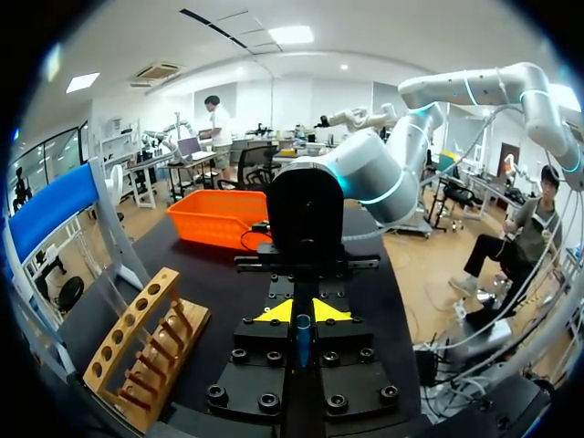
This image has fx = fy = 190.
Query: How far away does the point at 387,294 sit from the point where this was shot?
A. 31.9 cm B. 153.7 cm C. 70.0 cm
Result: A
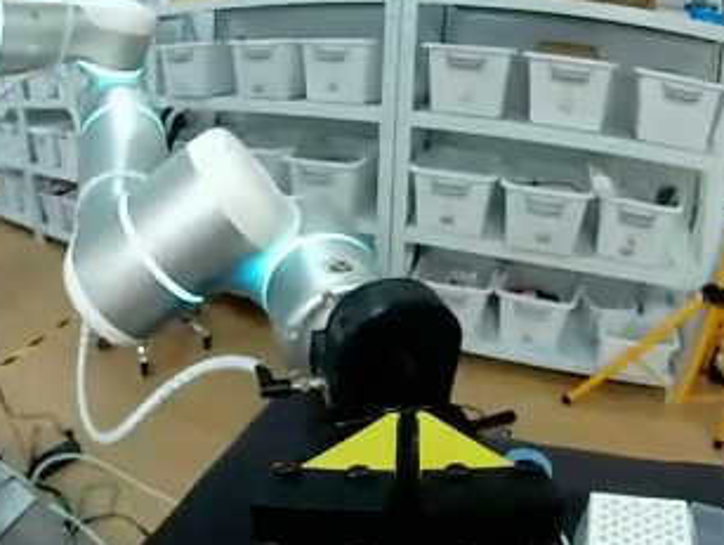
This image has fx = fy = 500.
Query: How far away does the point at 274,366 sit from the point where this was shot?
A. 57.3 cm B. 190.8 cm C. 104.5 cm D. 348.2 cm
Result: B
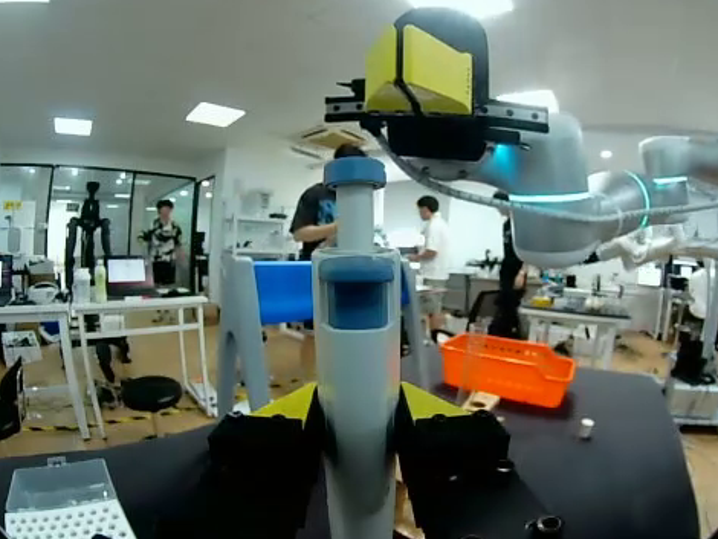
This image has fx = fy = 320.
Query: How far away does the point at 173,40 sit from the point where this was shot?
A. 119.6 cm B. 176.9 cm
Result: B
